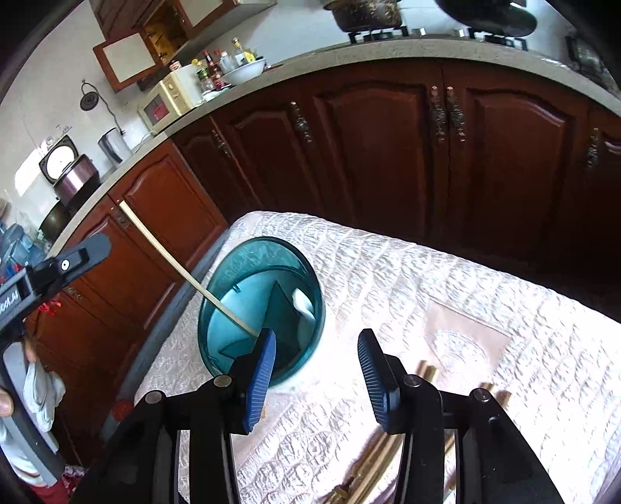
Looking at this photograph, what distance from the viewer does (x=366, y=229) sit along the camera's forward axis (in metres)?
0.884

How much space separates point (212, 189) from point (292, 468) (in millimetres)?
1260

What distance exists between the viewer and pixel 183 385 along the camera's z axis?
0.959 ft

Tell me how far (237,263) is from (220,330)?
65 mm

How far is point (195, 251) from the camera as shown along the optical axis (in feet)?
4.072

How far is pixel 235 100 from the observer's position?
24.08 inches

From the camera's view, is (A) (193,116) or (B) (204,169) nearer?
(A) (193,116)

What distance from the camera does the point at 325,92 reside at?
497 millimetres

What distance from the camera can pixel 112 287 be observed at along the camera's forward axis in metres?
0.848

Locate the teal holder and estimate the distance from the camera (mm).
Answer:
(260, 305), 232 mm

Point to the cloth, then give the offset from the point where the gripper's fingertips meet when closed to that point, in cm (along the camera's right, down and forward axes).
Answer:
(485, 272), offset (17.8, -4.0, 7.3)

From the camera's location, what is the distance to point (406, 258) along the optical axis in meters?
0.248

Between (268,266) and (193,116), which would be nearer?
(268,266)

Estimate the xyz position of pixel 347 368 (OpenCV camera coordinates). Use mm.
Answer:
(38, 103, 248)

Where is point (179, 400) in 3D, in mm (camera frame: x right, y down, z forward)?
(-49, 46, 69)

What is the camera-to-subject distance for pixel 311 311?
171 mm

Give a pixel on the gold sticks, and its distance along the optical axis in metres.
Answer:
[382, 453], 0.178 metres

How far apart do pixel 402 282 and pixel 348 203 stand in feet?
2.066

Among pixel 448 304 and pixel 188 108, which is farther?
pixel 188 108

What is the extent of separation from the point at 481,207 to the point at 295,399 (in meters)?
0.676
